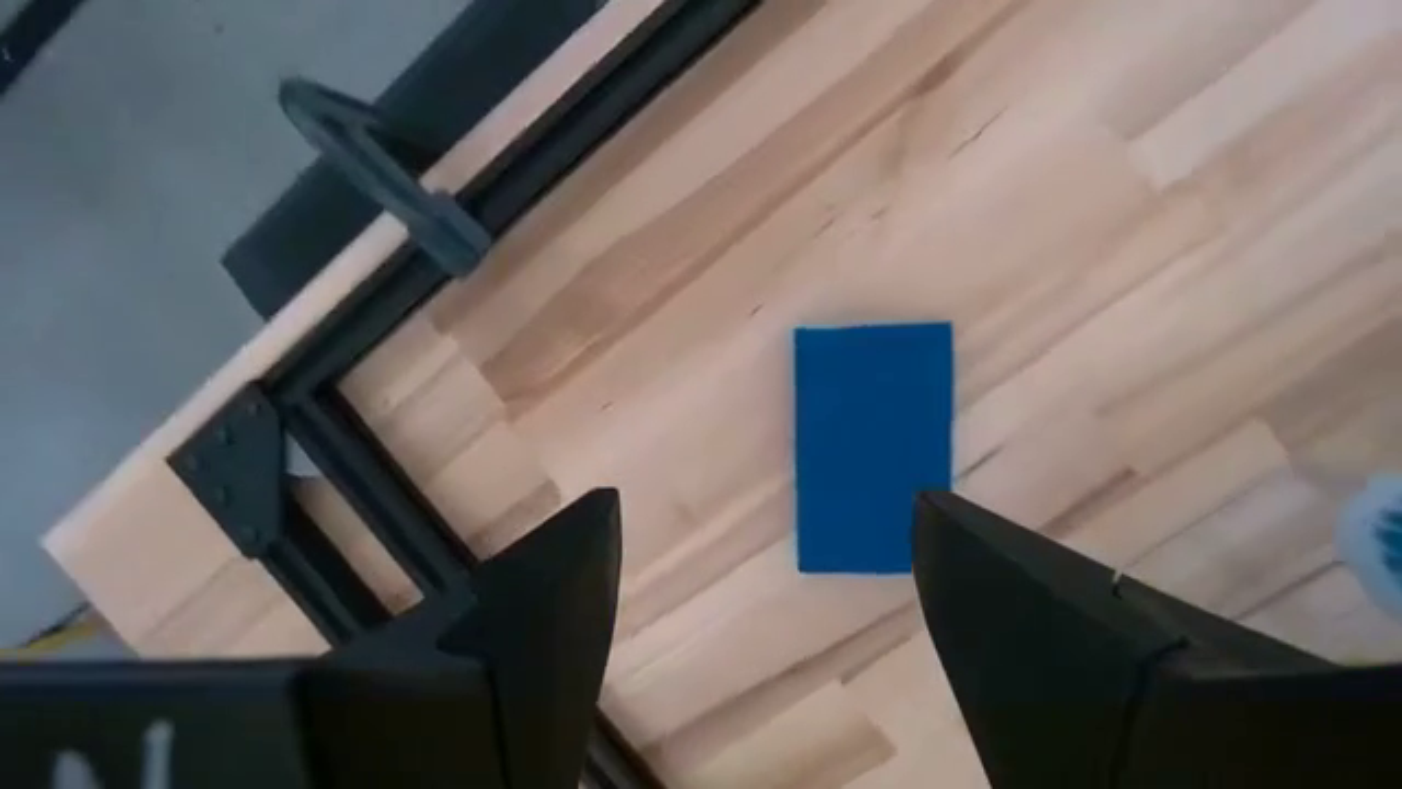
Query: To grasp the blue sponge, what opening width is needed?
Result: It measures about 6.3 cm.
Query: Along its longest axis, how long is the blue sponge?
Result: Roughly 10.3 cm.
